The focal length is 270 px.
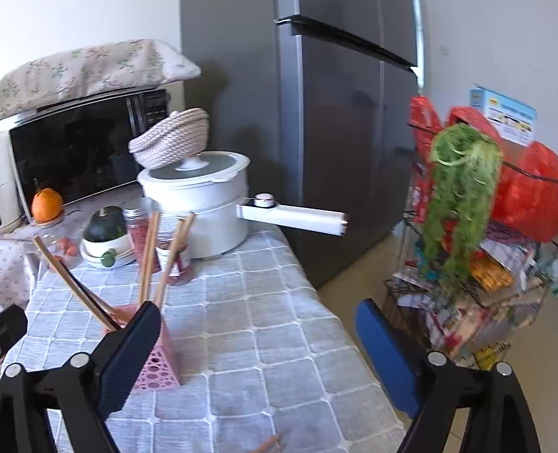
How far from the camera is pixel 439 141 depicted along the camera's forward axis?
28.8cm

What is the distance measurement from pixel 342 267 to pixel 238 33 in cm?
85.3

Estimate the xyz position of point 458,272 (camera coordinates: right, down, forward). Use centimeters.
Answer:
(25.4, 6.2, 31.0)

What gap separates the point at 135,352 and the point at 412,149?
1.32 meters

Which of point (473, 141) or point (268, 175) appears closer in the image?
point (473, 141)

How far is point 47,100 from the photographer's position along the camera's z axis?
38.8 centimetres

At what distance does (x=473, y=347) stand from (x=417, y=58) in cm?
115.9

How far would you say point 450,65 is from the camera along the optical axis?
6.003ft

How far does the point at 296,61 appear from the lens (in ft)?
1.68

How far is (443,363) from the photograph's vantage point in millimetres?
67

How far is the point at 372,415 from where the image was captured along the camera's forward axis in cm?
24.8

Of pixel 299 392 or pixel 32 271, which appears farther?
pixel 32 271

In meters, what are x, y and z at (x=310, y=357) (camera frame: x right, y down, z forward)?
(0.046, 0.181, 0.337)

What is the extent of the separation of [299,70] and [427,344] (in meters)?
0.63

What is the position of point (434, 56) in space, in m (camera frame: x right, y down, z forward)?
(1.582, -1.682, 1.914)

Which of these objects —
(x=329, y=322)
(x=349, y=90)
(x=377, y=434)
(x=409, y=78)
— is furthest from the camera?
(x=409, y=78)

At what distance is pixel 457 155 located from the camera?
0.27 metres

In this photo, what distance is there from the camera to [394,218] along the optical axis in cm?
121.1

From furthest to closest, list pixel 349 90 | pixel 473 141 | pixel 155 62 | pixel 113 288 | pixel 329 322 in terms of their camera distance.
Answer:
pixel 349 90 > pixel 155 62 > pixel 113 288 > pixel 329 322 > pixel 473 141

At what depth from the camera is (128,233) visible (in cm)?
50.6

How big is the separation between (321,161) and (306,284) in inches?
13.28

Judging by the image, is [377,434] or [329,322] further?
[329,322]

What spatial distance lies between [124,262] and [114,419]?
347mm
